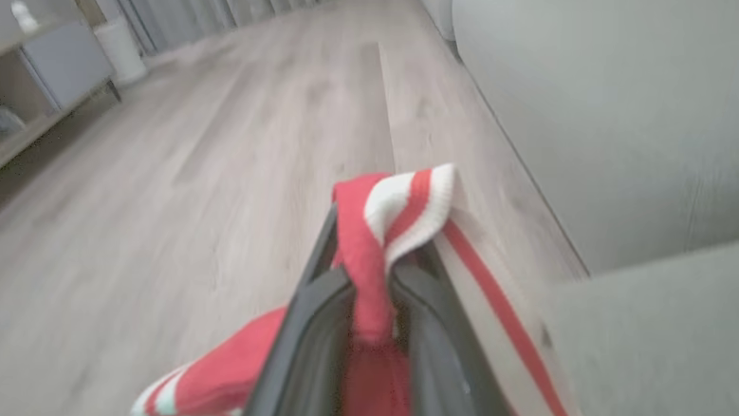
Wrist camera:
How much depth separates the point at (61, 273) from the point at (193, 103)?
87 centimetres

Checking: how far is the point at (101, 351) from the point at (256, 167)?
66 centimetres

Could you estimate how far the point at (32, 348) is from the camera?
106 centimetres

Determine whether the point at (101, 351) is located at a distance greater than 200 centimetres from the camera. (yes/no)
no

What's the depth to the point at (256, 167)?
144 centimetres

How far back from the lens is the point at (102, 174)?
178 centimetres

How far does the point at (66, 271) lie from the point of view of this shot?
128 centimetres

